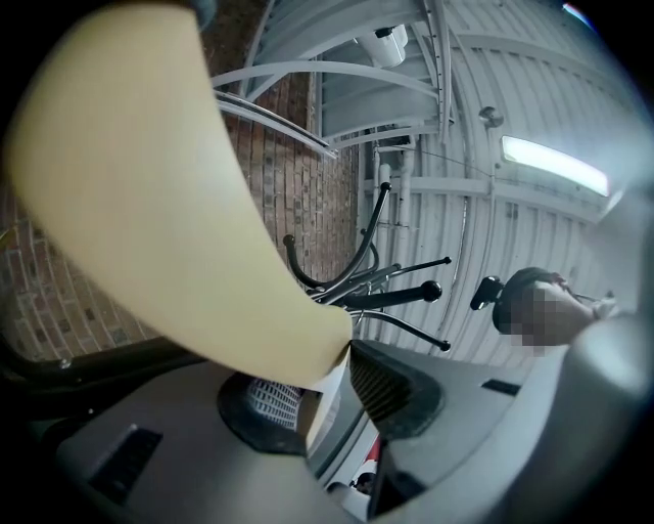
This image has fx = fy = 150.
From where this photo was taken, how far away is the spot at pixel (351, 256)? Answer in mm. The spot at pixel (351, 256) sits about 1415 mm away.
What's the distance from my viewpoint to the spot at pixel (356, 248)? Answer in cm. The camera is 148 cm from the spot at pixel (356, 248).
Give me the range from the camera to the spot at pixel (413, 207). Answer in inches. The camera is 55 in from the spot at pixel (413, 207).
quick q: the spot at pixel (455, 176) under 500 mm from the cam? No
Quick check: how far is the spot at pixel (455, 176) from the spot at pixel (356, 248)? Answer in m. roughly 1.22 m
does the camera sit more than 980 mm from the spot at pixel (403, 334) Yes
